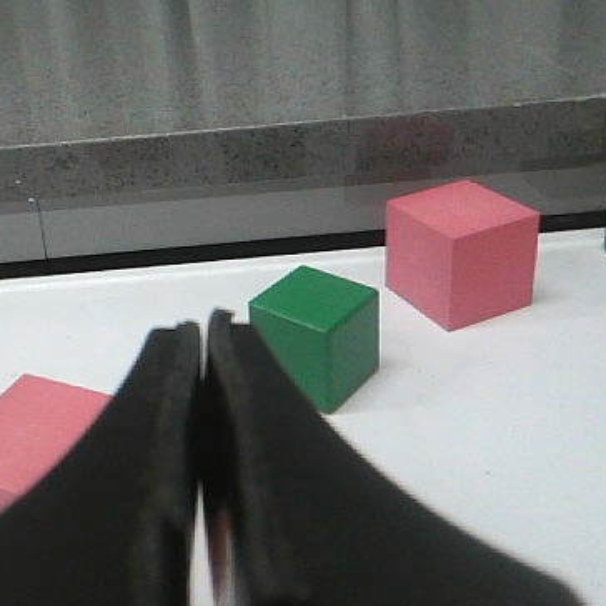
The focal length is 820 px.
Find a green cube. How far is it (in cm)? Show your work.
Location: (317, 317)
Edges: (289, 275), (367, 379)
Size in the image = √((367 − 289)² + (379 − 275)²) = 130 px
True size ≈ 6.5 cm
Distance from the camera = focal length × true size ÷ size in the image = 820 × 6.5 ÷ 130 = 41.0 cm
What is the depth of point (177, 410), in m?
0.087
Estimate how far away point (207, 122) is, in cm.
54.0
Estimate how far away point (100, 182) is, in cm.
53.7
